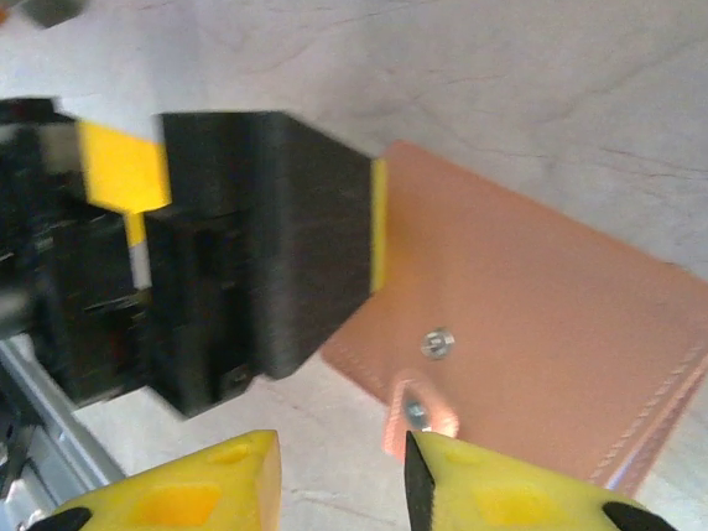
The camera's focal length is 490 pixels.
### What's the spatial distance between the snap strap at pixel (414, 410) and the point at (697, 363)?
Approximately 68 millimetres.

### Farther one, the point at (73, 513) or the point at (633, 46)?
The point at (633, 46).

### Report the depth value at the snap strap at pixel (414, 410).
Approximately 137 millimetres.

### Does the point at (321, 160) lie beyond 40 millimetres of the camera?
Yes.

